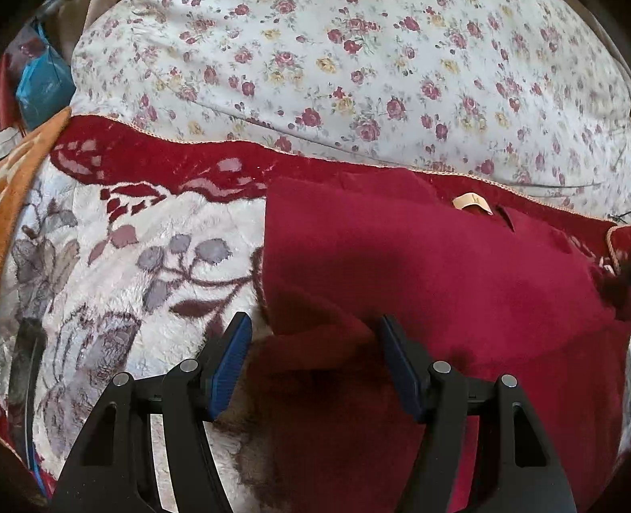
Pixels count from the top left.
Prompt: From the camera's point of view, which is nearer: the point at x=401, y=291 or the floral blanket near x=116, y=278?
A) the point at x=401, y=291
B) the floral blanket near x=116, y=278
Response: A

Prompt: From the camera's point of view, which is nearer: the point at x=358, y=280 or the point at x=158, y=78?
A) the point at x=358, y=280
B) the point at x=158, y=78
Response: A

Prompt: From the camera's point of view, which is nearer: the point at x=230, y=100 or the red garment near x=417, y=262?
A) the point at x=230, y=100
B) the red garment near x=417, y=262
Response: B

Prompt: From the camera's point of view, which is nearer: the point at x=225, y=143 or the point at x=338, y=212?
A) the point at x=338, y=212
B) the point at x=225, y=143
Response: A

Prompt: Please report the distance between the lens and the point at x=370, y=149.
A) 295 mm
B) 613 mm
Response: A

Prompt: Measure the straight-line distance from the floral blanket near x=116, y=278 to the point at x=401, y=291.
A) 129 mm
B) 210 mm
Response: B

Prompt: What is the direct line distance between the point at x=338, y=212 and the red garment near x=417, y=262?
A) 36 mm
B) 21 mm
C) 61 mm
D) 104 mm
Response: C

